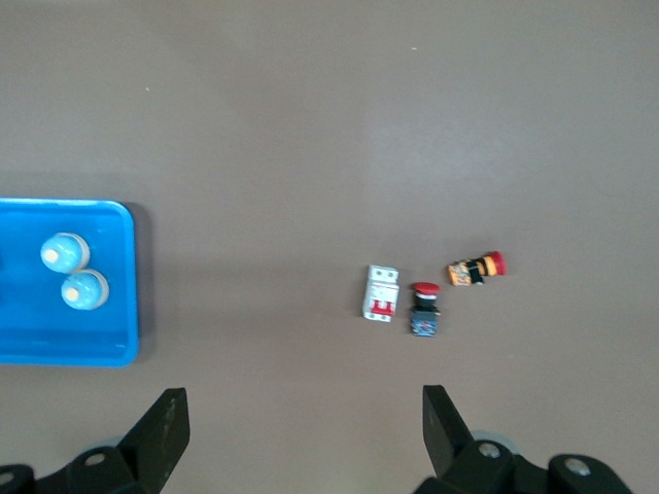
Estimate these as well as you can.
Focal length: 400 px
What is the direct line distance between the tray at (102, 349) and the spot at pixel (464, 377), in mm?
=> Just about 585 mm.
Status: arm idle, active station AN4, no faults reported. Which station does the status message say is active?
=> AN4
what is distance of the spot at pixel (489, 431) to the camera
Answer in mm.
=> 639 mm or so.
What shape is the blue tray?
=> Rectangular with rounded corners
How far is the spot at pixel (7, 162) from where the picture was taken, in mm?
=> Close to 628 mm.
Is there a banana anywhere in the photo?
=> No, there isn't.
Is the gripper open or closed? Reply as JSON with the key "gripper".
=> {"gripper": "open"}
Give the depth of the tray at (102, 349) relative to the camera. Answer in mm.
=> 641 mm.
